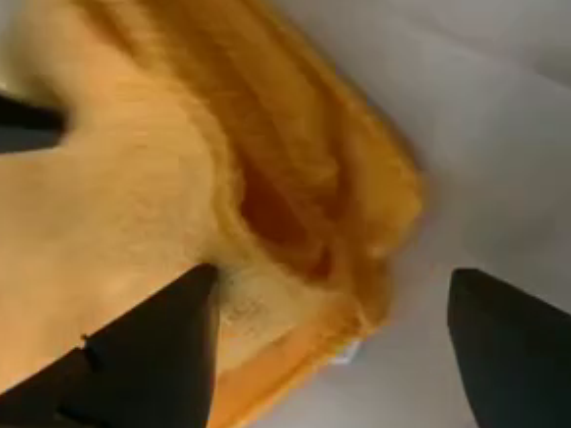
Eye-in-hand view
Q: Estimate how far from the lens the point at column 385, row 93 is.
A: Its depth is about 4.4 inches.
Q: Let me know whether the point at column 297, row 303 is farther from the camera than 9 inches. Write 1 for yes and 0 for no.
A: 0
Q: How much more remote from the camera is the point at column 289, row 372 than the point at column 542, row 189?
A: That's about 1.2 inches.
